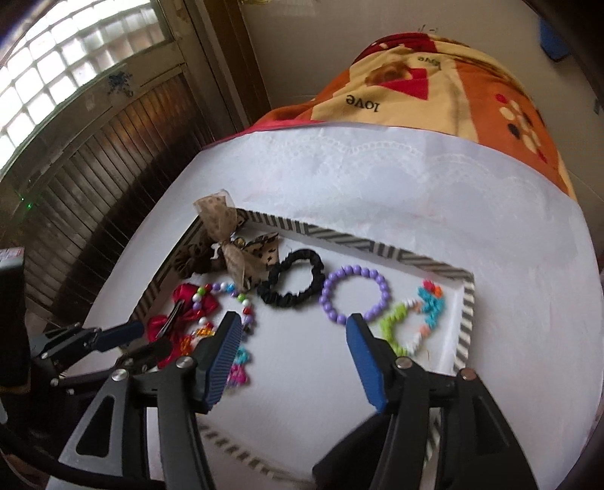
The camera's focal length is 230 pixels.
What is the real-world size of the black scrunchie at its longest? 2.8 in.
